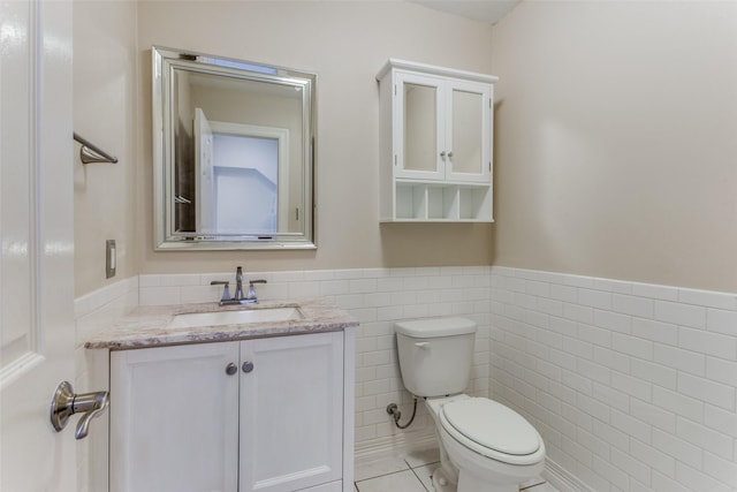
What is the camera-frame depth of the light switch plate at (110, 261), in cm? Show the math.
Opposite edges: (111, 239), (111, 278)
Physical size across the line of sight ≈ 13.7 cm
Size in pixels = 278 − 239 = 39 px
Focal length ≈ 340 px
Distance = focal length × physical size ÷ size in pixels = 340 × 13.7 ÷ 39 = 119.4 cm
